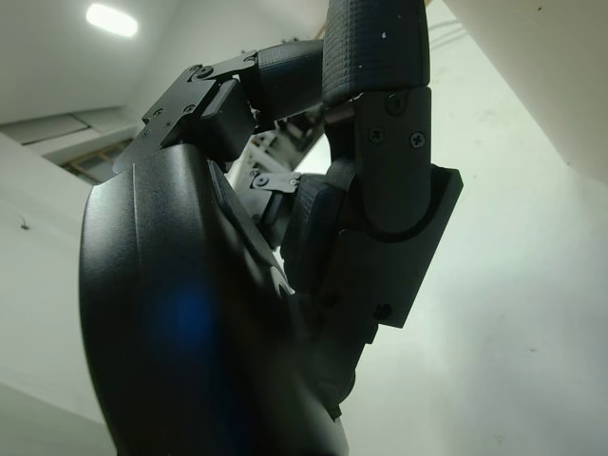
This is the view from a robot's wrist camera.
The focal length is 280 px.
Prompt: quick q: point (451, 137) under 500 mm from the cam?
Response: yes

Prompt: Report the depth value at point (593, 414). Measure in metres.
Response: about 0.094 m

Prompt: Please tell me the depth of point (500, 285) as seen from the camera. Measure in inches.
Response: about 5.9 in

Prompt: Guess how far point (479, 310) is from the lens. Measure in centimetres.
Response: about 15.2 cm

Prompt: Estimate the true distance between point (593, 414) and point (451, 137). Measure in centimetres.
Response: about 22.7 cm

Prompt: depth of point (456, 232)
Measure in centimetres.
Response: about 19.4 cm

